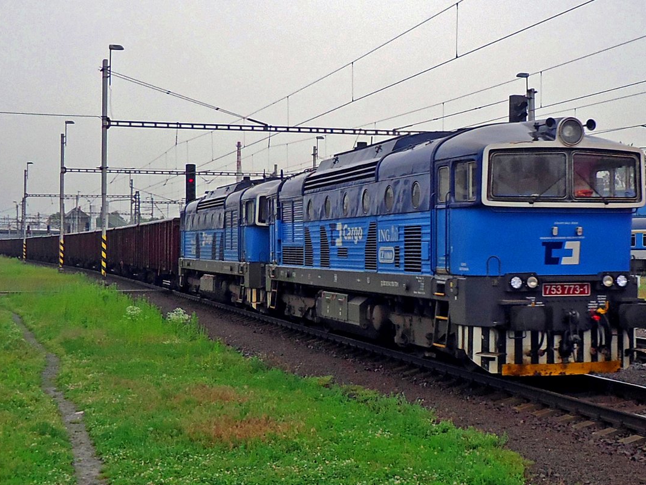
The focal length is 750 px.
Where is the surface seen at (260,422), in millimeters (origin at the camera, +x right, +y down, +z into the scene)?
(-760, 2189, 9150)

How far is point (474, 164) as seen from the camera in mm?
10945

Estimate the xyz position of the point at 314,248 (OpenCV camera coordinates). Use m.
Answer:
(-0.20, 0.14, 17.30)

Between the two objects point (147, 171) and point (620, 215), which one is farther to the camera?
point (147, 171)

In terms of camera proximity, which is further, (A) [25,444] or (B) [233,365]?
(B) [233,365]

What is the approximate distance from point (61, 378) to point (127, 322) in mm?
6141

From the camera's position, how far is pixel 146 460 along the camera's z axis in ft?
26.1

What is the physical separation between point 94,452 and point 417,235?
20.5 ft

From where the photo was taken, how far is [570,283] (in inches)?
431

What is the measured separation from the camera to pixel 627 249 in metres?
11.4

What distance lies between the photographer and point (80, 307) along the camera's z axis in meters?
23.2

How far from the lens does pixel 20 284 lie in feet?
118

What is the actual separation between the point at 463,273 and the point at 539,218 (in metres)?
1.38

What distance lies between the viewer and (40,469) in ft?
25.0

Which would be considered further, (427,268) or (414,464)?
(427,268)

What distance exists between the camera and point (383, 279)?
1357 cm

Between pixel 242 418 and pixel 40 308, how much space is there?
17.2m

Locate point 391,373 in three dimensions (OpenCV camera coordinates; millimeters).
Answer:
(1207, 2297, 13222)

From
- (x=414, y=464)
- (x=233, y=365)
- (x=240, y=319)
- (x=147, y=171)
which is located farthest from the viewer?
(x=147, y=171)

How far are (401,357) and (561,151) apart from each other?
499 cm

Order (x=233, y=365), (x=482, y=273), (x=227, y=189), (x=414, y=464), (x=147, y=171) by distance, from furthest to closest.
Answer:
(x=147, y=171) > (x=227, y=189) > (x=233, y=365) > (x=482, y=273) > (x=414, y=464)

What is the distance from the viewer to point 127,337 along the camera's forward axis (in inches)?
685

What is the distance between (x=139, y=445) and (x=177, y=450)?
1.77ft
